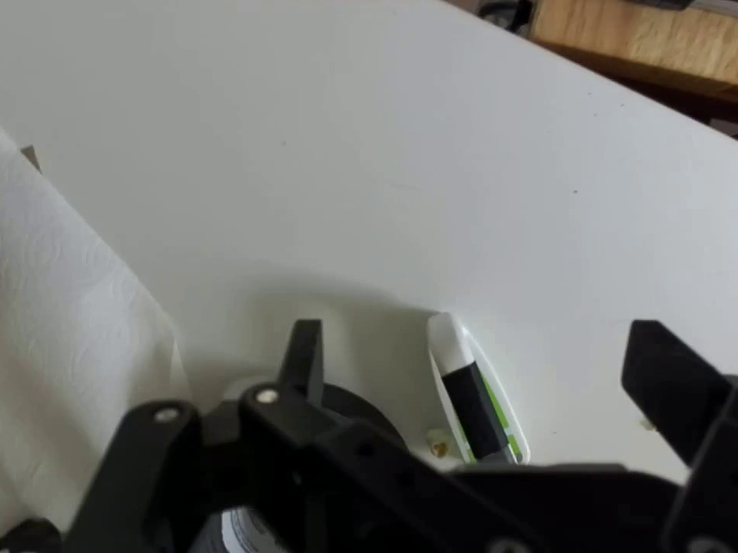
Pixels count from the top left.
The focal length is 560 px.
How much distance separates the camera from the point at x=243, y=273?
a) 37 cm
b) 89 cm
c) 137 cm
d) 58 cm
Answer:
a
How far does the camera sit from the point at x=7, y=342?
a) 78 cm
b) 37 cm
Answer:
b
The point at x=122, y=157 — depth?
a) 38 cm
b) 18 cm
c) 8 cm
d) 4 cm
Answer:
a
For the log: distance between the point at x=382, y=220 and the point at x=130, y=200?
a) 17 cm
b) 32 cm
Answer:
a
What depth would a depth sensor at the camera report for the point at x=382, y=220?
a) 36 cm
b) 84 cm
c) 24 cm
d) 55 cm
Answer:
a
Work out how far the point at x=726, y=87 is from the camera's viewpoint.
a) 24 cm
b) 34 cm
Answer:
b
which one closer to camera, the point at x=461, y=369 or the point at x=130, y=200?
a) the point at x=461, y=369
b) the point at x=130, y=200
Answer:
a
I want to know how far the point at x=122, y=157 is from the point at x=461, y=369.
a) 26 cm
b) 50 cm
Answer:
a
